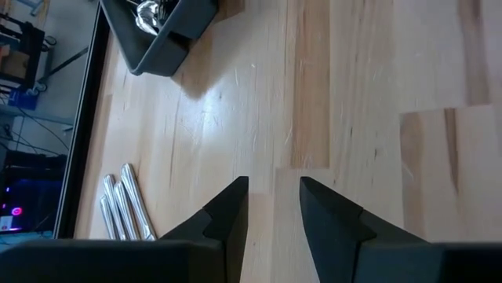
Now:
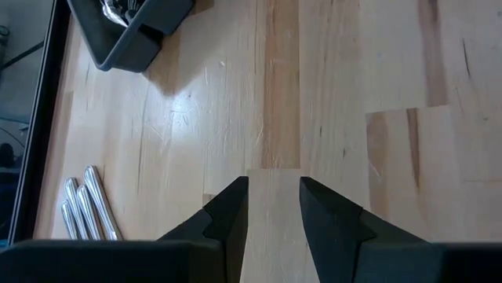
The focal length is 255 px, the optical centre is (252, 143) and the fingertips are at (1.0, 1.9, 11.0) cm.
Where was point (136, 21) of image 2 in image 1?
[165, 29]
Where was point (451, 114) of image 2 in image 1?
[494, 113]
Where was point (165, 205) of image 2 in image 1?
[194, 201]
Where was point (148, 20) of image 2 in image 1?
[176, 28]
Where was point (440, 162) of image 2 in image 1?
[481, 163]
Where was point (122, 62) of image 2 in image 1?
[153, 67]
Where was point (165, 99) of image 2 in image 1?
[196, 100]
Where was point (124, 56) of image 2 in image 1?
[154, 62]
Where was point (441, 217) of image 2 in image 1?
[481, 220]
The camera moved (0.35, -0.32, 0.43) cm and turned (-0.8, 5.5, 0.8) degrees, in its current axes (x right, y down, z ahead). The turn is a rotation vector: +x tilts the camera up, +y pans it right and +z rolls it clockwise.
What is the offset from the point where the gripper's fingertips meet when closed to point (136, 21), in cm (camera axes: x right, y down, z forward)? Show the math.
Same point in image 1: (165, 29)
Lens distortion: small
With the camera's turn undone = (165, 29) rotated by (0.8, -5.5, -0.8) degrees = (134, 22)
Parallax in x = 134 - 136 = -2 px, too small to triangulate
Depth ≈ 24.4 cm
Right of the camera ≈ -11.2 cm
Down from the camera ≈ -11.8 cm
From the fingertips = (right, down, depth) - fingertips = (-11.2, -11.8, 24.4) - (1.0, 1.9, 11.0) = (-12.2, -13.7, 13.4) cm
Between the fingers? no
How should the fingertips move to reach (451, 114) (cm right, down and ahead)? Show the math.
Same point in image 1: (494, 113)
Lens distortion: small
With the camera's turn undone = (494, 113) rotated by (0.8, -5.5, -0.8) degrees = (451, 109)
Parallax in y = 109 - 114 = -5 px, too small to triangulate
Depth ≈ 13.9 cm
Right of the camera ≈ 11.0 cm
Down from the camera ≈ -1.6 cm
From the fingertips = (right, down, depth) - fingertips = (11.0, -1.6, 13.9) - (1.0, 1.9, 11.0) = (10.0, -3.5, 2.9) cm
Between the fingers? no
